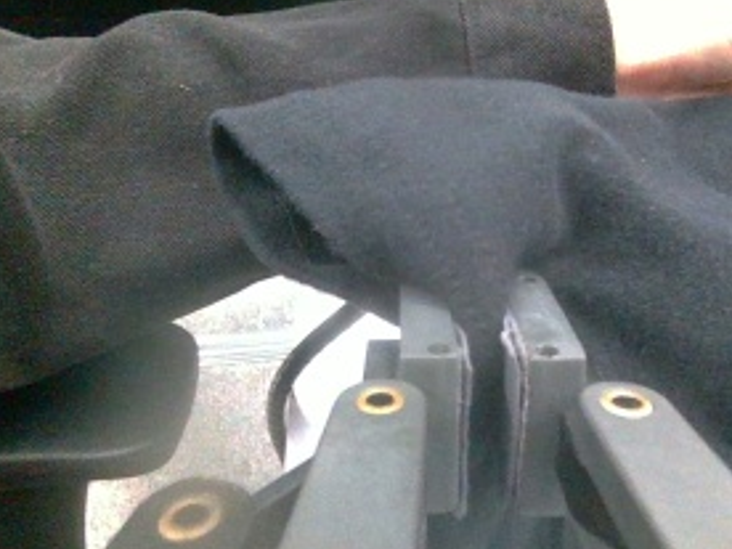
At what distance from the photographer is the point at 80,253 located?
205 millimetres

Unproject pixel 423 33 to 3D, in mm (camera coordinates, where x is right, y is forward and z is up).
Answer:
(18, 182, 77)

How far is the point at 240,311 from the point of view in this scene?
144.2 centimetres

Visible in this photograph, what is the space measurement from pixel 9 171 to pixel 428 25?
145mm

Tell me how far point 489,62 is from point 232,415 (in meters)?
1.117

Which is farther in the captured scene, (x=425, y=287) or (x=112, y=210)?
(x=112, y=210)

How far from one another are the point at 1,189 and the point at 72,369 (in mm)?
113

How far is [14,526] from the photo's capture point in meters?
0.310

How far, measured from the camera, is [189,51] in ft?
0.632

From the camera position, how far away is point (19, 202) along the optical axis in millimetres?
200

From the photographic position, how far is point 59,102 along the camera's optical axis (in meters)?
0.197

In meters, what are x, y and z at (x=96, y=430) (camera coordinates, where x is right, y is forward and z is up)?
(-0.115, 0.257, -0.067)

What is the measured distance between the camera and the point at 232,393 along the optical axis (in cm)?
123.4

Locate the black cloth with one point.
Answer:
[478, 224]

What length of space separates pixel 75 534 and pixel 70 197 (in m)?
0.224

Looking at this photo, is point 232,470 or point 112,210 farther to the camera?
point 232,470

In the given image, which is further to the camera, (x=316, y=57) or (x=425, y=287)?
(x=316, y=57)

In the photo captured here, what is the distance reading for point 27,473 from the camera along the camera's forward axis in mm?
244
